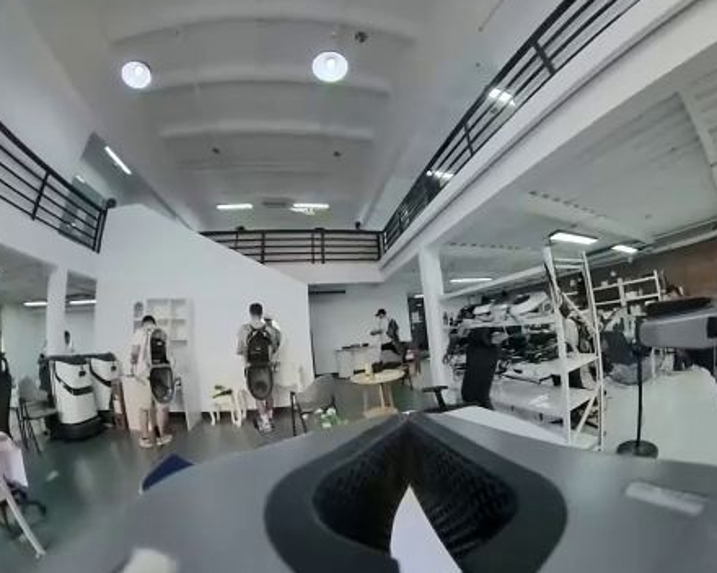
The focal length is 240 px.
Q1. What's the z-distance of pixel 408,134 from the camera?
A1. 466.4 centimeters

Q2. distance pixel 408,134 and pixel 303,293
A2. 386.7 centimeters

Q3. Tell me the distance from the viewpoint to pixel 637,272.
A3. 347.1 centimeters

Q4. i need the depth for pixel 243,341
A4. 335.1 centimeters

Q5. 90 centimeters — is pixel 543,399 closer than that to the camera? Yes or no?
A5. No

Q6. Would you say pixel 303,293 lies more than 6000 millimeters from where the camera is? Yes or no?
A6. No

